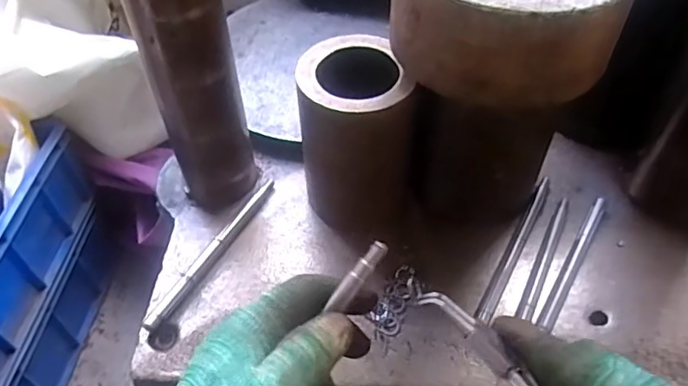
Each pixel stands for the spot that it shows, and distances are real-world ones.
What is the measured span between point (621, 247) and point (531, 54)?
222mm

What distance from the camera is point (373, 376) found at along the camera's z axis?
1.285 feet

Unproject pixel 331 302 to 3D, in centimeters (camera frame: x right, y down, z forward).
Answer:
(-0.7, 6.1, 31.0)

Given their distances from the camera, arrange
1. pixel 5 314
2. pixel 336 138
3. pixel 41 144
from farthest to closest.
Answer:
pixel 41 144 > pixel 5 314 > pixel 336 138

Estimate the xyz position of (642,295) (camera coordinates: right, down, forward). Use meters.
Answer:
(0.231, 0.080, 0.432)

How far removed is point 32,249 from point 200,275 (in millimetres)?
427

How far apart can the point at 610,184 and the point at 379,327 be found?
0.837 feet

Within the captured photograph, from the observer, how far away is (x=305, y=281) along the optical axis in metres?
0.31

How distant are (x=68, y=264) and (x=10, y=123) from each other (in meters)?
0.22

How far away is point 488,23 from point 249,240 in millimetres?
262

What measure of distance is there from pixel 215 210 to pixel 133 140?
0.45 metres

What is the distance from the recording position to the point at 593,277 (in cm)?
44.0

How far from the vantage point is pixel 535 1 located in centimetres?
29.8

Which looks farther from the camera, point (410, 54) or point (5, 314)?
point (5, 314)

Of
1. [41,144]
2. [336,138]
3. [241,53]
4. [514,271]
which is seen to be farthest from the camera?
[41,144]

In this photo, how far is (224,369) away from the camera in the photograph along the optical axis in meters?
0.26

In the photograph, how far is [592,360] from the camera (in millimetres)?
275

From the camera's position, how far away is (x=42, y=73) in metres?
0.72

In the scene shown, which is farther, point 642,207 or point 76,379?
point 76,379

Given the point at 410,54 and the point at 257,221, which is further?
the point at 257,221

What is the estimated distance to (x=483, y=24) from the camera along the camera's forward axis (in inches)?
11.97

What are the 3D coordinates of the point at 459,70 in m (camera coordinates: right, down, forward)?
(0.069, -0.073, 0.334)

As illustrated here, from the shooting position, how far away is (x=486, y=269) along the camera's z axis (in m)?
0.45
